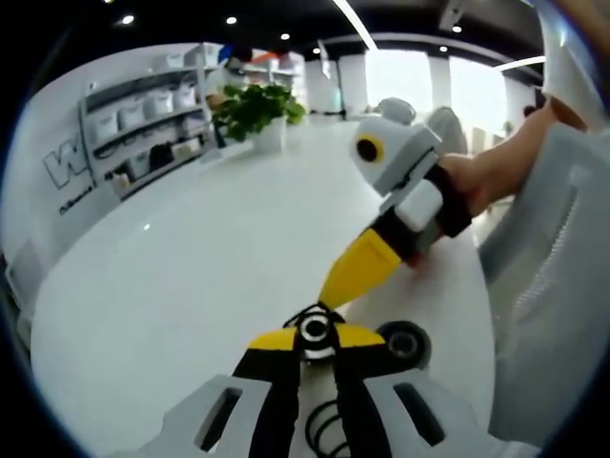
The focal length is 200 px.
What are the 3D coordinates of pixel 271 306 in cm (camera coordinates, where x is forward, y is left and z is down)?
(16.3, 3.4, 6.2)

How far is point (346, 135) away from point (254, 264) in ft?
2.93

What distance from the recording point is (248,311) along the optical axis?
16.1 cm

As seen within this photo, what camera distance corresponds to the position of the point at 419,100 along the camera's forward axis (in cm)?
351.5

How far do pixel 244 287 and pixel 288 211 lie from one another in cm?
14.8

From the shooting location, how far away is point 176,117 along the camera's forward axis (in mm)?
1806

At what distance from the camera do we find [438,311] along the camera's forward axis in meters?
0.13

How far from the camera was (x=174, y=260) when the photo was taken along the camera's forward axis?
23.1 centimetres

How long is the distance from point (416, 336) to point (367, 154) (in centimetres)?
15.4

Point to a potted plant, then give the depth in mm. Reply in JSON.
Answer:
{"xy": [253, 107], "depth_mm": 593}

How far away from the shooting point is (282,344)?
85 mm

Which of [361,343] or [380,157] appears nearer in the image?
[361,343]

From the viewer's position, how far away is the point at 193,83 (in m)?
1.86

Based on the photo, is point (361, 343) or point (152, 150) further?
point (152, 150)

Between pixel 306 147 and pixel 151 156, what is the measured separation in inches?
72.81

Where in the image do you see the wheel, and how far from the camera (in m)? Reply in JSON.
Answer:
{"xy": [315, 330], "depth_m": 0.115}

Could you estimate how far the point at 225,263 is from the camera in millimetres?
215

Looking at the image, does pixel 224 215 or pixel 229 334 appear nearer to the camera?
pixel 229 334

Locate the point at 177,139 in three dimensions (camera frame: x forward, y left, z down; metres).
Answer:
(2.077, 1.799, -1.264)
